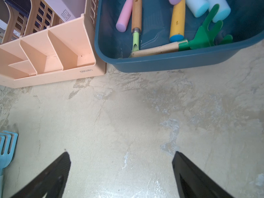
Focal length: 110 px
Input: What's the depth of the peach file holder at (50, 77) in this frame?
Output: roughly 25.6 centimeters
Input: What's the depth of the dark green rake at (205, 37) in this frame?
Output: roughly 22.2 centimeters
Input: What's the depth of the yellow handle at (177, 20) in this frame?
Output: roughly 21.7 centimeters
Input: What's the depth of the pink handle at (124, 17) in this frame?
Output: roughly 25.9 centimeters
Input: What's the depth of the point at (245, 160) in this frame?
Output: roughly 17.6 centimeters
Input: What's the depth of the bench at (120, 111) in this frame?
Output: roughly 23.4 centimeters
